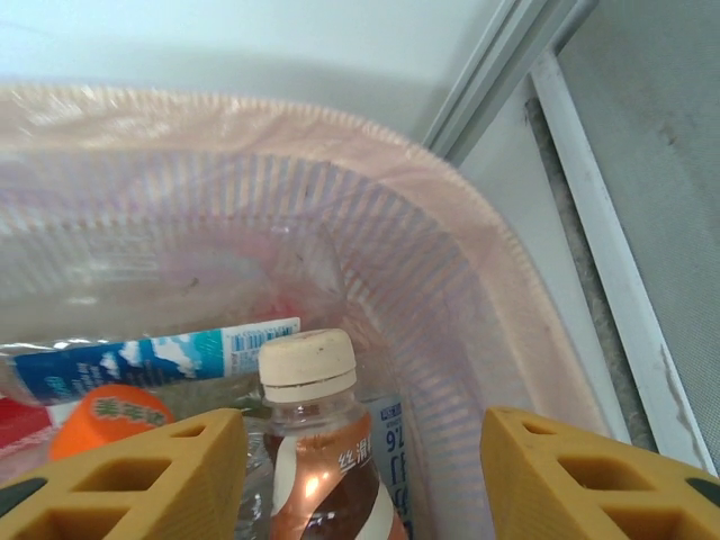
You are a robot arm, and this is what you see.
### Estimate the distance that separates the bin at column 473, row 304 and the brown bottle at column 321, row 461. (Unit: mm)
Estimated: 71 mm.

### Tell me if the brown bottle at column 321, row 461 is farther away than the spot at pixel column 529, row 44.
No

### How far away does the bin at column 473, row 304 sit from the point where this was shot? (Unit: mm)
Estimated at 150 mm.

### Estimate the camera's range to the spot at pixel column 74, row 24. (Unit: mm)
348 mm.

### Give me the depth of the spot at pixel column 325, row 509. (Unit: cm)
I'd estimate 13.6 cm.

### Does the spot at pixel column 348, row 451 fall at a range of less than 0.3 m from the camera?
Yes

